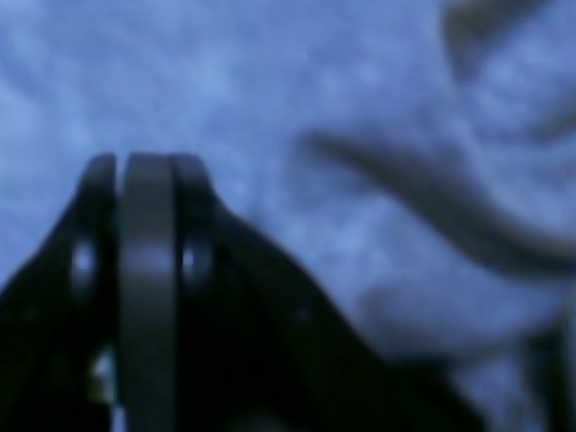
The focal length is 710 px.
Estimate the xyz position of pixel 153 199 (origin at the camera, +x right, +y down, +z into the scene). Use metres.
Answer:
(-0.020, -0.002, 0.101)

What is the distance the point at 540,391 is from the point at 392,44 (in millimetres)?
81

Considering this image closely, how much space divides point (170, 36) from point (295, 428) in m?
0.138

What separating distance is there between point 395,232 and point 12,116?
11.2cm

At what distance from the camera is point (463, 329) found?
0.506ft

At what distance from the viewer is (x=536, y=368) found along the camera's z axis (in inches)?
6.00

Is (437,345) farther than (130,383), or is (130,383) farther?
(437,345)

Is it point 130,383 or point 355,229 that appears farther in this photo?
point 355,229

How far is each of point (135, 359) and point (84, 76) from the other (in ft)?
0.388

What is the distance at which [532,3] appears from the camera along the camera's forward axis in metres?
0.164

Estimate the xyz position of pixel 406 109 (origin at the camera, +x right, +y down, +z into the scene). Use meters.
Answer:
(0.025, -0.023, 0.163)

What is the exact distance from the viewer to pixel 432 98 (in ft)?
0.526

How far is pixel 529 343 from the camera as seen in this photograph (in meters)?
0.153

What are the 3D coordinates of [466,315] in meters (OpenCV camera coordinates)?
(0.036, 0.021, 0.155)

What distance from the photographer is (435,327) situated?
6.10 inches

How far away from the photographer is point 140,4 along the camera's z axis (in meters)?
0.193

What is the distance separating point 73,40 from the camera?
0.194m

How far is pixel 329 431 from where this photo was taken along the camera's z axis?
67 mm

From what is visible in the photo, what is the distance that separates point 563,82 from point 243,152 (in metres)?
0.070

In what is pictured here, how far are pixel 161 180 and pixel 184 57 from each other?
0.090 metres
